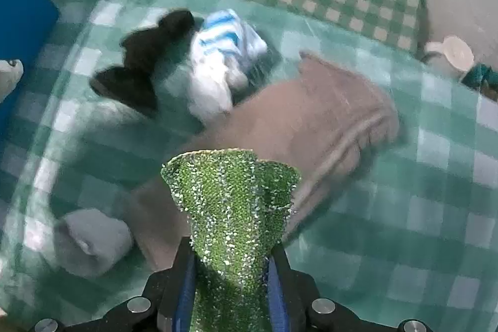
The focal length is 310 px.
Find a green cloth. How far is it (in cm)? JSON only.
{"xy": [235, 199], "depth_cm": 10.8}
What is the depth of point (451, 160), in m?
0.225
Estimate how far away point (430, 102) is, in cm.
23.5
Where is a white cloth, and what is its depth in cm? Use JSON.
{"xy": [224, 51], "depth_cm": 21.4}
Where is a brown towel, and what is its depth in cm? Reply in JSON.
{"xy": [316, 121], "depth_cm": 18.7}
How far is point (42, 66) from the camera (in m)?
0.280
